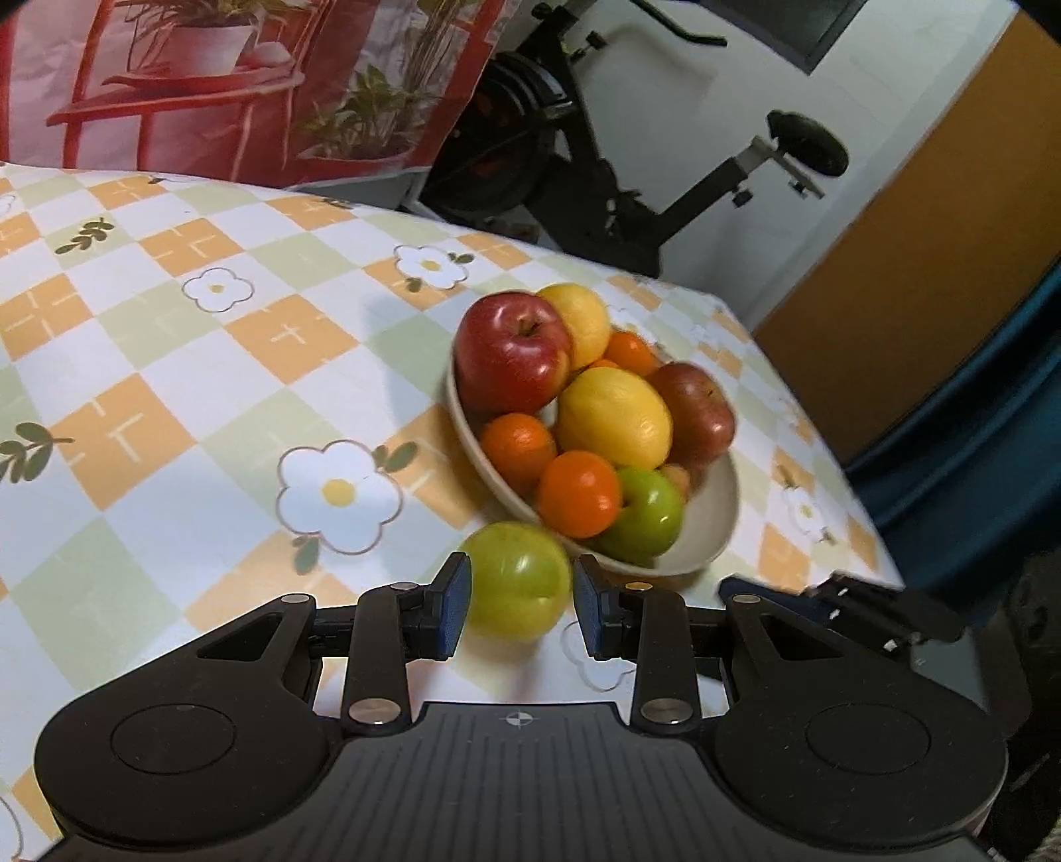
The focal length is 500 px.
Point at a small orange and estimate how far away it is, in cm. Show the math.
Position in the image: (580, 492)
Edge pixels: (579, 450), (579, 538)
Apparent size = 538 − 450 = 88 px
Actual size ≈ 3.7 cm
Distance from the camera = focal length × actual size / apparent size = 500 × 3.7 / 88 = 21.0 cm
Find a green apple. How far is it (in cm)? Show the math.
Position in the image: (646, 528)
Edge pixels: (630, 562), (657, 471)
Apparent size = √((657 − 630)² + (562 − 471)²) = 95 px
Actual size ≈ 4.4 cm
Distance from the camera = focal length × actual size / apparent size = 500 × 4.4 / 95 = 23.2 cm
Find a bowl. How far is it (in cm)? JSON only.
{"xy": [709, 522], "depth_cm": 27.9}
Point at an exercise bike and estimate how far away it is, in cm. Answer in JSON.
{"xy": [499, 163], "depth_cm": 114.1}
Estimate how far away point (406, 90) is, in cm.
82.7
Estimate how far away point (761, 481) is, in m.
0.362
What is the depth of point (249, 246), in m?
0.264
